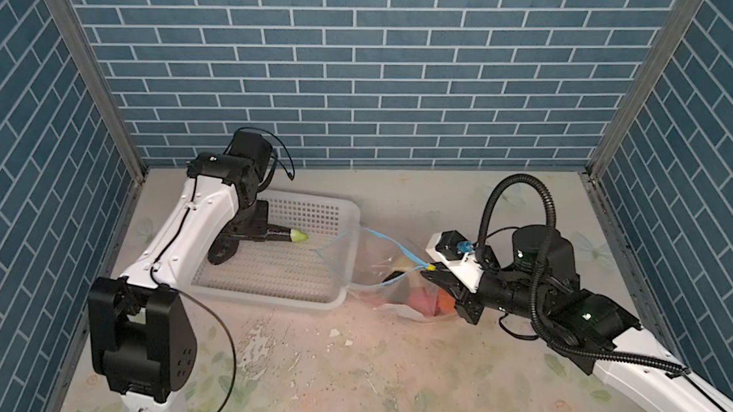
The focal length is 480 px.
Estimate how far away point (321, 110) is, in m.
1.125
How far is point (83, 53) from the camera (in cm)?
98.3
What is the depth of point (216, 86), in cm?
107.6
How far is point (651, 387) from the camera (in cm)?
49.0
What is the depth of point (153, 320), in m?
0.485
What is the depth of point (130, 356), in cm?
51.4
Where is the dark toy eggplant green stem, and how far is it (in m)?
(272, 232), 1.060 m
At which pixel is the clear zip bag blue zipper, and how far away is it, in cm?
(376, 271), 98.5 cm
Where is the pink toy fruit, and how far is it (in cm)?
(426, 299), 79.3 cm
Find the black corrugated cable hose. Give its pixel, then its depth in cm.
(647, 361), 50.4 cm
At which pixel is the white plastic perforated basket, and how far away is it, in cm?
(300, 275), 54.5 cm
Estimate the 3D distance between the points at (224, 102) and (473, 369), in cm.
78.8
